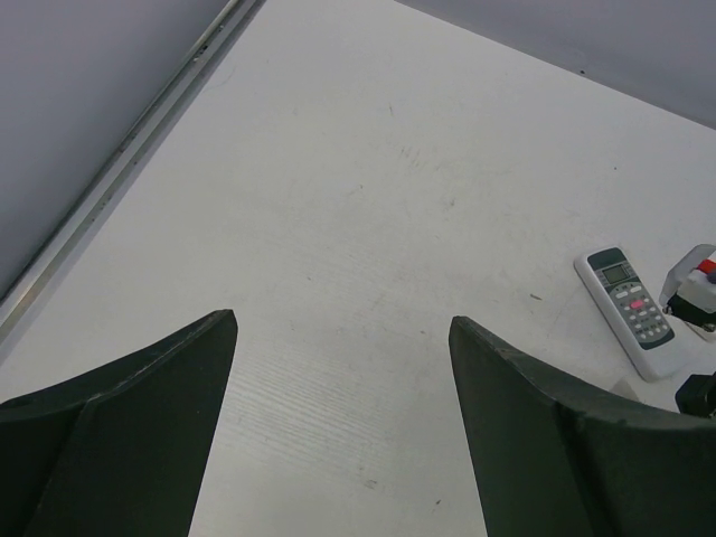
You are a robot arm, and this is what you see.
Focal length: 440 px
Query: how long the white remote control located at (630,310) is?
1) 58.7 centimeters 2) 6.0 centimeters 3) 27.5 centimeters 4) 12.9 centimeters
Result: 4)
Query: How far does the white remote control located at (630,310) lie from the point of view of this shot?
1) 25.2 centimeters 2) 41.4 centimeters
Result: 2)
